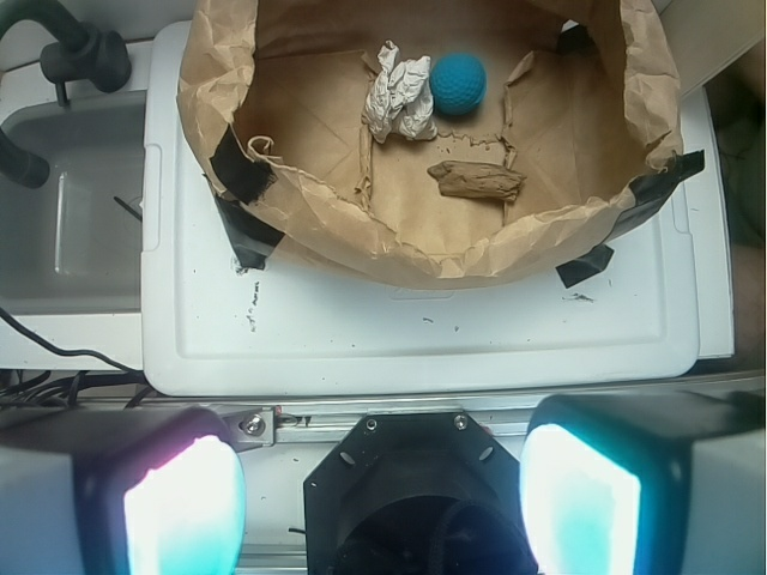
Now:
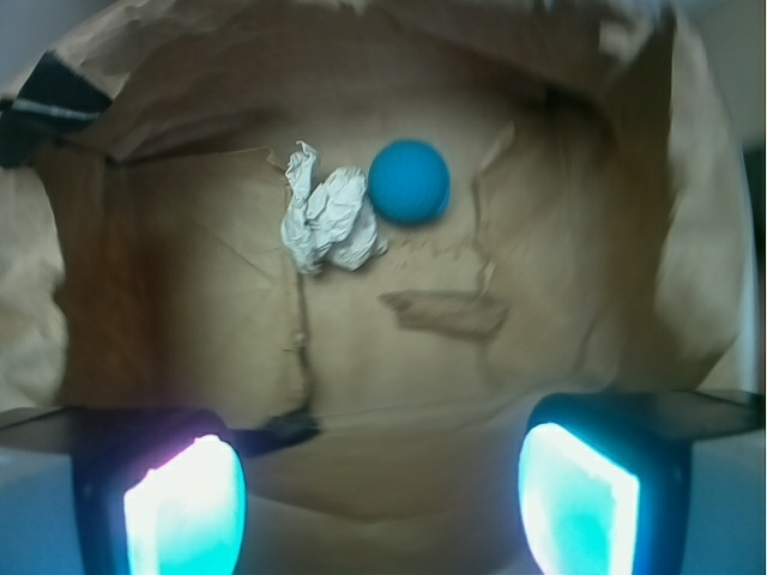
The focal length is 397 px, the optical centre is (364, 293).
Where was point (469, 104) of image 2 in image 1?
[502, 45]
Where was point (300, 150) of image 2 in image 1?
[387, 46]
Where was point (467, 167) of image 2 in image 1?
[499, 87]
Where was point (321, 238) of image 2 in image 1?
[396, 100]
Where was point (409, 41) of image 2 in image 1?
out of view
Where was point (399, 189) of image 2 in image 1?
[452, 78]
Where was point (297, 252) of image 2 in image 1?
[377, 109]
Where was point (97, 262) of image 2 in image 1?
hidden
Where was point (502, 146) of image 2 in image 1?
[524, 66]
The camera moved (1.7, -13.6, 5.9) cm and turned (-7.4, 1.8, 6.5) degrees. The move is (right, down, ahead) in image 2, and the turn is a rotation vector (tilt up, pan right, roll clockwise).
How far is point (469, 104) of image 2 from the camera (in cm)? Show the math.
In image 1: (502, 45)
Lens distortion: too large to triangulate
Estimated depth ~ 21.0 cm
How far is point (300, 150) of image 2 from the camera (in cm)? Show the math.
In image 1: (387, 46)
Lens distortion: too large to triangulate
Estimated depth ~ 18.2 cm
